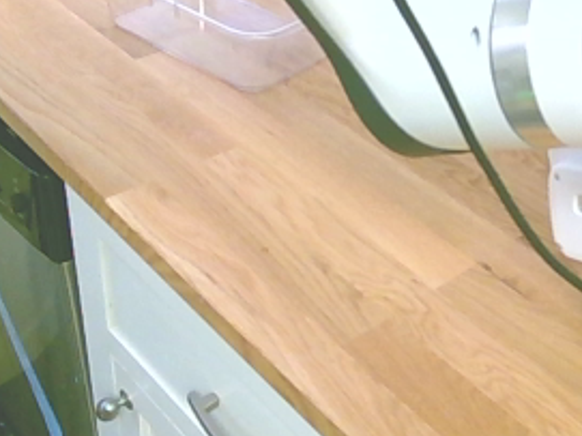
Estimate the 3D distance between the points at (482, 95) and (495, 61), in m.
0.019
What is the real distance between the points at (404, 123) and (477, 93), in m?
0.053
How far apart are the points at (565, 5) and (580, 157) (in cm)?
20.4
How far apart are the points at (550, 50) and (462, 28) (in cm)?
4.9
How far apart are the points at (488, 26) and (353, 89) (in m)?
0.086
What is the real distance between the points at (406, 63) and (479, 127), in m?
0.048
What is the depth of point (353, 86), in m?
0.434
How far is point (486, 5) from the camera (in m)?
0.380
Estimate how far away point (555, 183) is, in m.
0.558
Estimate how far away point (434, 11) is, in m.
0.401
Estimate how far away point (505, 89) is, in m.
0.376
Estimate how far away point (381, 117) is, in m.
0.436
